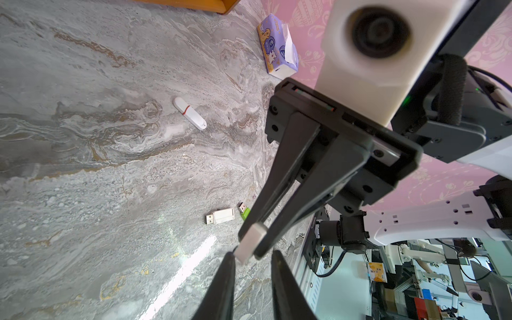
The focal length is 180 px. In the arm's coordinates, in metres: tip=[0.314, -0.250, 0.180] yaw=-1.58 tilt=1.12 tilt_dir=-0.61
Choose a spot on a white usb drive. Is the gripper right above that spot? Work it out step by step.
White usb drive: at (182, 106)
Spot straight below the gripper: (254, 258)
Offset right in the image ≈ 0.017 m (measured parallel to the ground, though from here the point appears left of the landing spot)
Offset up in the image ≈ 0.176 m
Image right, in the arm's axes = (cos(yaw), sin(yaw)) = (cos(-1.58), sin(-1.58)) = (-0.009, -1.000)
Image up, in the arm's axes = (-sin(yaw), cos(yaw)) = (1.000, -0.009)
Move = offset right * image right + offset up * image up = 0.017 * (-0.009, -1.000) + 0.176 * (1.000, -0.009) = (0.176, -0.019) m
Target = tip + move = (0.314, -0.250) + (0.176, -0.019) = (0.490, -0.269) m
Length of the move = sqrt(0.176^2 + (-0.019)^2) = 0.177 m
Lined up (within 0.02 m)? 0.177 >= 0.02, so no
